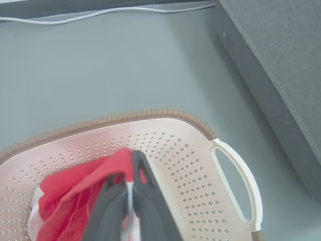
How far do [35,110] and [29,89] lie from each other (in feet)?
0.163

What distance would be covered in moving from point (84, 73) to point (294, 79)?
39.3 centimetres

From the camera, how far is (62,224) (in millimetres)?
258

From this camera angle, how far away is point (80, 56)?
0.466 m

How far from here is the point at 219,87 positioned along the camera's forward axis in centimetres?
53.1

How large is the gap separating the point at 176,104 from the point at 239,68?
0.162 metres

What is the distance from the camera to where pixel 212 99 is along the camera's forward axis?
0.509m

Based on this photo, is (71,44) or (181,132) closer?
(181,132)

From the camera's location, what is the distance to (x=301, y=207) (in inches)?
17.69

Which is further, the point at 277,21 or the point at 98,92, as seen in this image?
the point at 98,92

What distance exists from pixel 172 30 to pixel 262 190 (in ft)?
1.466

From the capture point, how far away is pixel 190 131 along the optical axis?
29.1 cm

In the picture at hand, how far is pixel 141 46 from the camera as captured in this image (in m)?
0.525

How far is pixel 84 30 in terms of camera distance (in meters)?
0.501

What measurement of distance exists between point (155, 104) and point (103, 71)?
0.465ft

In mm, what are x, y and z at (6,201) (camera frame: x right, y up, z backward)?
(-186, -97, -219)

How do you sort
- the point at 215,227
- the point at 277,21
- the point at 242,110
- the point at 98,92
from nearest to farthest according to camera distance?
the point at 215,227
the point at 277,21
the point at 98,92
the point at 242,110

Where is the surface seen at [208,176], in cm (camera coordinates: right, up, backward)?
(6.8, -7.9, -29.2)

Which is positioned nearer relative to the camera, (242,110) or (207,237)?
(207,237)

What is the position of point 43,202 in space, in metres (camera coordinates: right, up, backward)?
(-0.166, -0.117, -0.267)

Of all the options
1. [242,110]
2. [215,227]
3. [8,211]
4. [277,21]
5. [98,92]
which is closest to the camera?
[8,211]

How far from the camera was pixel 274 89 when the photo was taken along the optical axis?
1.312 feet

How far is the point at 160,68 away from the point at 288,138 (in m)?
0.304
